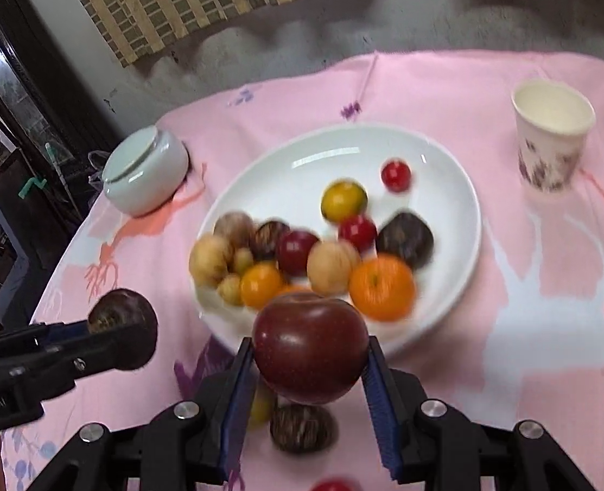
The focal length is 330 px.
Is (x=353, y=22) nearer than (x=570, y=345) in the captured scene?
No

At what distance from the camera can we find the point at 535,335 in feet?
0.59

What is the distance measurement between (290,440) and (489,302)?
170 millimetres

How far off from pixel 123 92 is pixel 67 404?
1.27 m

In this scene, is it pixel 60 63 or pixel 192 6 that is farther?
pixel 60 63

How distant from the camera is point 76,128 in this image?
44.15 inches

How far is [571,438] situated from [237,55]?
3.790 ft

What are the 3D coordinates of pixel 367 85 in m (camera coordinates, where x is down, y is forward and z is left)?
(-0.214, 0.404, -0.085)

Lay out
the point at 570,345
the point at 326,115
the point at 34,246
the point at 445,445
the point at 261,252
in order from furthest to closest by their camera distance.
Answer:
1. the point at 34,246
2. the point at 326,115
3. the point at 261,252
4. the point at 570,345
5. the point at 445,445

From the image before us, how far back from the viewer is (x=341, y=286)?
235mm

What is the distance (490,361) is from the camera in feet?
0.62

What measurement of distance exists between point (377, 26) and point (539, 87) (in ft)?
2.38

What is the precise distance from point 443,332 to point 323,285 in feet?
0.31

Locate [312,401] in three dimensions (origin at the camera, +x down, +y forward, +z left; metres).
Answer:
(0.050, 0.100, -0.003)

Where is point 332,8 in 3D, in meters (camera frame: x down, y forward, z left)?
(-0.651, 0.744, -0.078)

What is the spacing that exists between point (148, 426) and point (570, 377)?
0.770ft

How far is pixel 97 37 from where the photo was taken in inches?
36.56

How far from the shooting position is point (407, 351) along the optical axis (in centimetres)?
21.8

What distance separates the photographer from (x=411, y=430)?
69mm

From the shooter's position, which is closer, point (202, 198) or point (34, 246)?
point (202, 198)

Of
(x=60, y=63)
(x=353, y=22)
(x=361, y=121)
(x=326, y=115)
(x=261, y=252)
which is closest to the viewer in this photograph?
(x=261, y=252)

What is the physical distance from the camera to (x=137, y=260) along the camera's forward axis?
1.285 feet

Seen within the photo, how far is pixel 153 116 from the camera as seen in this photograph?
4.007 feet
